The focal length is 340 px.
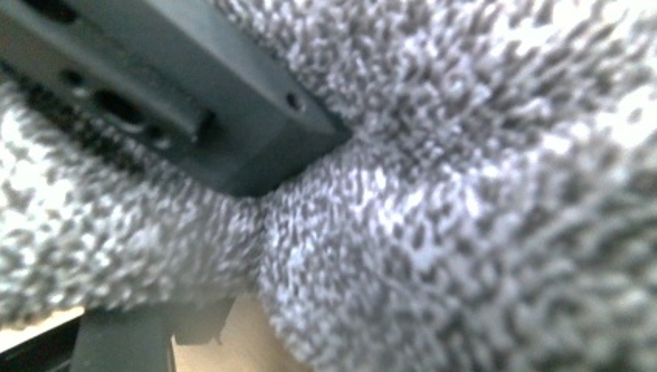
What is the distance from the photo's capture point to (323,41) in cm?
4.9

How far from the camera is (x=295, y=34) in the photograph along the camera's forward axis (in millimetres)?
50

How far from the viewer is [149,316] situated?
5.5cm

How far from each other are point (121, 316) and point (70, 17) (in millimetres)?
43

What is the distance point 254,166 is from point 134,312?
1.23 inches

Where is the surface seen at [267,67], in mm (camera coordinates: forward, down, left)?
(48, -17, 9)

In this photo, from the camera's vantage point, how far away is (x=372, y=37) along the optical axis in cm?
4.6

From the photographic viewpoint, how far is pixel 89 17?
3.9 cm

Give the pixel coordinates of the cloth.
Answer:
(467,217)

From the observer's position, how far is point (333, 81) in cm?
5.3

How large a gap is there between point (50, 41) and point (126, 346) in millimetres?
42

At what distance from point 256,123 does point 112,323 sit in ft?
0.13

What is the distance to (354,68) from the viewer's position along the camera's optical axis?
0.157ft

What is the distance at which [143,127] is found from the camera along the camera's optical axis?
0.05 m

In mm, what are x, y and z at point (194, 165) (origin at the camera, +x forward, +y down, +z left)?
(52, -3, 21)
